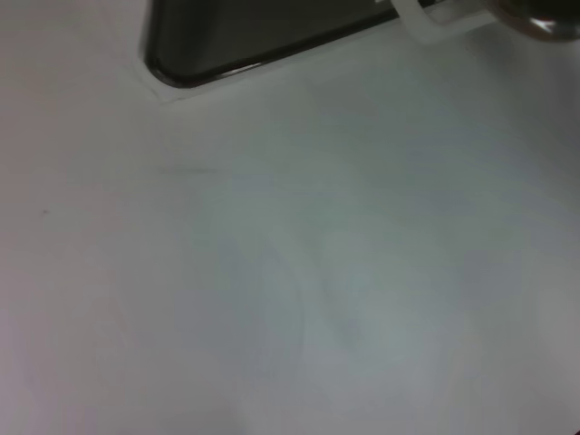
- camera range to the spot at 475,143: 12.3 in
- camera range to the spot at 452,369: 11.7 in
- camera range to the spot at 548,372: 12.5 in
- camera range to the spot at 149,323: 10.3 in
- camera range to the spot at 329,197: 11.2 in
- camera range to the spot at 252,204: 10.9 in
